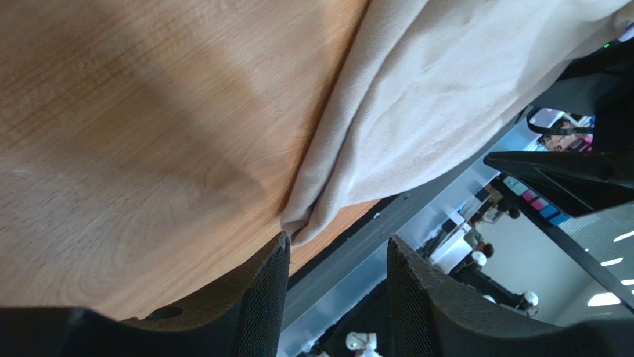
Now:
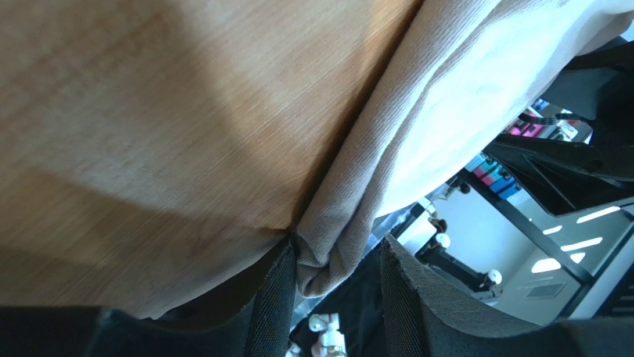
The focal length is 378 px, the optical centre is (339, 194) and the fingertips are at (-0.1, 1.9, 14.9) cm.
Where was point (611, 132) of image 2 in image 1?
[614, 138]
